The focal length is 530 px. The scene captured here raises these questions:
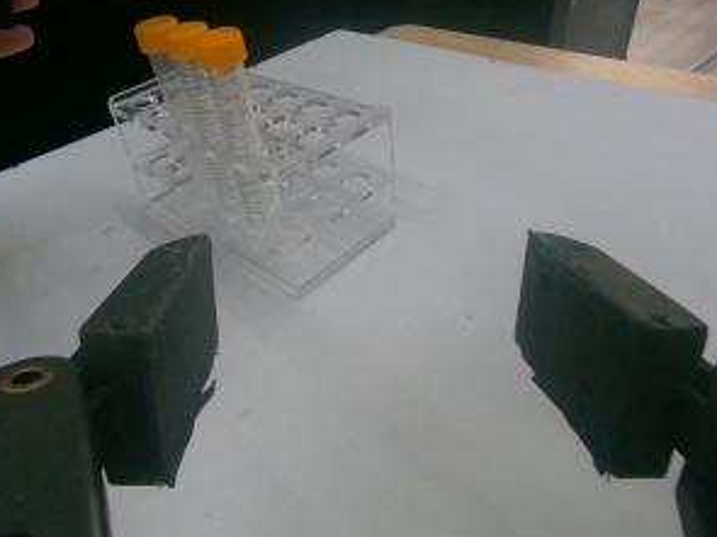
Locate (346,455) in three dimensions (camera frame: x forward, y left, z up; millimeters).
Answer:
(204, 5, -73)

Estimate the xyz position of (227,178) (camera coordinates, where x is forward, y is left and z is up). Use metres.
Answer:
(0.270, 0.068, 0.046)

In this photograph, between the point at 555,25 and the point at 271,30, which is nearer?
the point at 271,30

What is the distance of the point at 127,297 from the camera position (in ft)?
0.254

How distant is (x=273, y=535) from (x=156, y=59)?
0.711ft

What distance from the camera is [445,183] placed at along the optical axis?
0.344 metres

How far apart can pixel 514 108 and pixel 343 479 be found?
1.062ft

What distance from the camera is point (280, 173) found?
23.1 cm

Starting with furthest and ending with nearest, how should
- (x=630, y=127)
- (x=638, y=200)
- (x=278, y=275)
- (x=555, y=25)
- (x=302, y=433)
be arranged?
1. (x=555, y=25)
2. (x=630, y=127)
3. (x=638, y=200)
4. (x=278, y=275)
5. (x=302, y=433)

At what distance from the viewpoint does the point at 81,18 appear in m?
0.723

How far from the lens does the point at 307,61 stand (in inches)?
21.04

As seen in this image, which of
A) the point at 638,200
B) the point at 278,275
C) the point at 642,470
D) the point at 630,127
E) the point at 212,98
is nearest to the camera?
the point at 642,470

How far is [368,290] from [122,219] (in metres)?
0.181

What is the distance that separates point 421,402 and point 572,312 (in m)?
0.142

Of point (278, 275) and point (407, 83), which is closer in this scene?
point (278, 275)

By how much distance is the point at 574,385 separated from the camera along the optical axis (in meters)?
0.087

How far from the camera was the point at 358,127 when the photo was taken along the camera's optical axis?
0.845 ft

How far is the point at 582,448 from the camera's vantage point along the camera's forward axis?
0.654 ft

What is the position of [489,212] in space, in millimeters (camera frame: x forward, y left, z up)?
(316, -77, 33)

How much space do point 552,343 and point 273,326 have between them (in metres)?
0.183

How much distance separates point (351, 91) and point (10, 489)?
0.456m

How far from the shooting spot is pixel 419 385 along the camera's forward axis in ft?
0.744

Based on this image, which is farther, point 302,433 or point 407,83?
point 407,83
